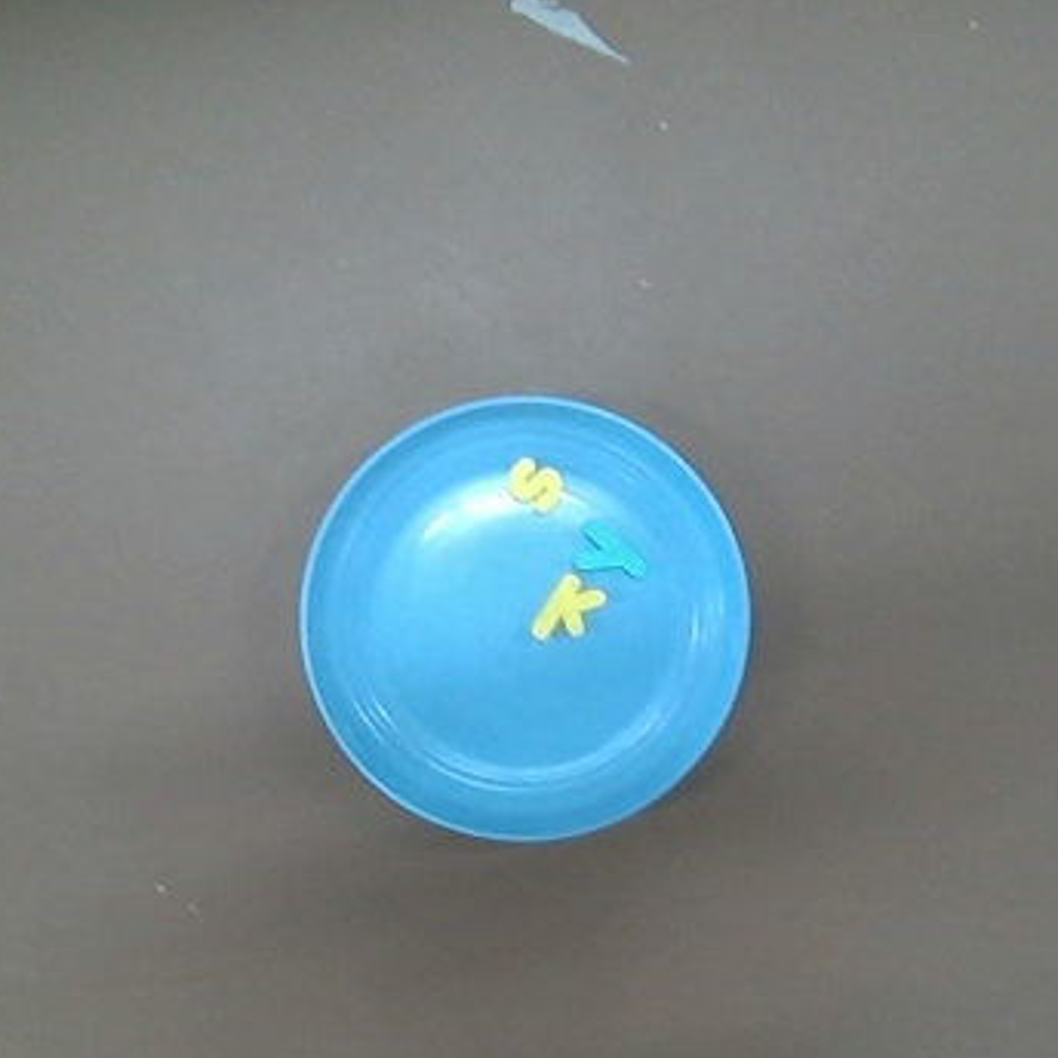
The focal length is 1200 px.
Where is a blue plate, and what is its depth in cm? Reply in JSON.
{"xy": [524, 582], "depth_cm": 53.7}
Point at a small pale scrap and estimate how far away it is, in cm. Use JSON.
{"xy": [530, 7], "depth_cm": 49.8}
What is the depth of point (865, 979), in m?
0.575
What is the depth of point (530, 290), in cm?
51.9
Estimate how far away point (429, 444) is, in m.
0.519
